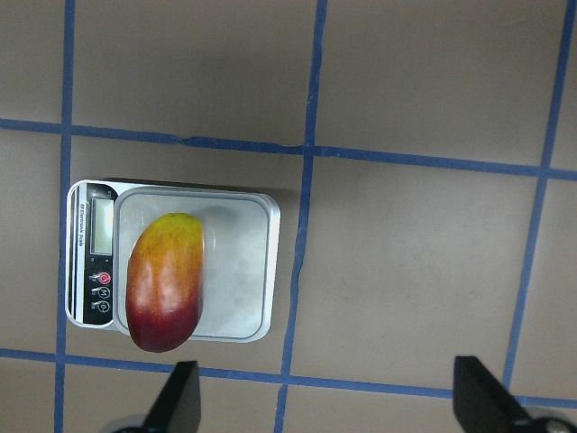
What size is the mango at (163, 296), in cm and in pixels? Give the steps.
Real size ~ 11.4 cm
Edge pixels: (162, 351), (166, 214)
Apparent size = sqrt((166 - 162)**2 + (351 - 214)**2) = 137 px
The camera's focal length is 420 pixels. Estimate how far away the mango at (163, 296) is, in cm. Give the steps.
Depth = focal length * real size / apparent size = 420 * 11.4 / 137 = 34.9 cm
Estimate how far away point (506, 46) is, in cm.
40.1
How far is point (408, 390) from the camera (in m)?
0.442
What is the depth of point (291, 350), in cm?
43.8
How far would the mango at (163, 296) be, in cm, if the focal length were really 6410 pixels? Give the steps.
Depth = focal length * real size / apparent size = 6410 * 11.4 / 137 = 533.4 cm
